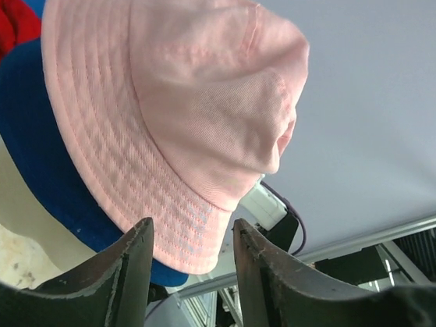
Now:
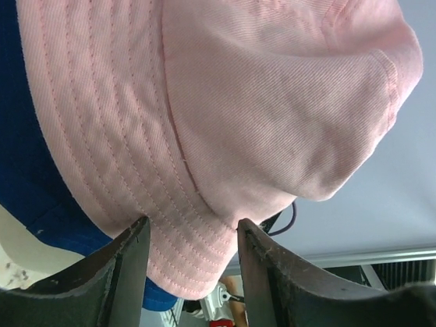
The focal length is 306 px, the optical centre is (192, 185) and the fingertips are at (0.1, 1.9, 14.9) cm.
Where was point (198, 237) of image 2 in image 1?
[195, 220]
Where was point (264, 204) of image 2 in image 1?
[231, 178]
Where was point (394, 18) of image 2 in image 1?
[295, 39]
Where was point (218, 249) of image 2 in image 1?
[211, 226]
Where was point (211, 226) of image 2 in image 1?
[201, 208]
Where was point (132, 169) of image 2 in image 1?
[133, 176]
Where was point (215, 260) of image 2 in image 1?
[211, 236]
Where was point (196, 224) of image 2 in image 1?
[189, 209]
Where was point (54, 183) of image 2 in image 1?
[84, 194]
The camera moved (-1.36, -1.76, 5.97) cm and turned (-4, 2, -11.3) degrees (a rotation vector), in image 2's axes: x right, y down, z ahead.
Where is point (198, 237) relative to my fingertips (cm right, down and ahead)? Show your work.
Match in image 1: (195, 220)
Lens distortion: small
Corrected for the turn = (195, 220) rotated by (4, -2, 11.3) degrees = (180, 198)
Shift in y = 198 − 237 = -39 px
Pixels from centre = 198 − 185 = 13 px
Depth = (focal length × move down − pixels from centre × move ahead) ÷ shift = (306 × (-1.76) − 13 × 5.97) ÷ (-39) = (-538.56 − 77.61) ÷ (-39) = -616.17 ÷ (-39) = 15.8 cm
Right of the camera = (x − centre x) × depth ÷ focal length = (198 − 192) × 15.8 ÷ 306 = 0.3 cm
Down from the camera = (y − centre y) × depth ÷ focal length = (237 − 185) × 15.8 ÷ 306 = 2.7 cm
From the fingertips = (right, down, depth) − fingertips = (0.3, 2.7, 15.8) − (0.1, 1.9, 14.9) = (0.2, 0.8, 0.9) cm
Between the fingers? maybe
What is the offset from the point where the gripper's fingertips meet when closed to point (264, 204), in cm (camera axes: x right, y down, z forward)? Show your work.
Match in image 1: (231, 178)
Lens distortion: small
Corrected for the turn = (231, 178) rotated by (4, -2, 11.3) degrees = (223, 164)
Shift in x = 223 − 264 = -41 px
Pixels from centre = 223 − 192 = 31 px
Depth = (focal length × move right − pixels from centre × move ahead) ÷ shift = (306 × (-1.36) − 31 × 5.97) ÷ (-41) = (-416.16 − 185.07) ÷ (-41) = -601.23 ÷ (-41) = 14.7 cm
Right of the camera = (x − centre x) × depth ÷ focal length = (264 − 192) × 14.7 ÷ 306 = 3.5 cm
Down from the camera = (y − centre y) × depth ÷ focal length = (204 − 185) × 14.7 ÷ 306 = 0.9 cm
From the fingertips = (right, down, depth) − fingertips = (3.5, 0.9, 14.7) − (0.1, 1.9, 14.9) = (3.4, -1.0, -0.2) cm
Between the fingers? maybe
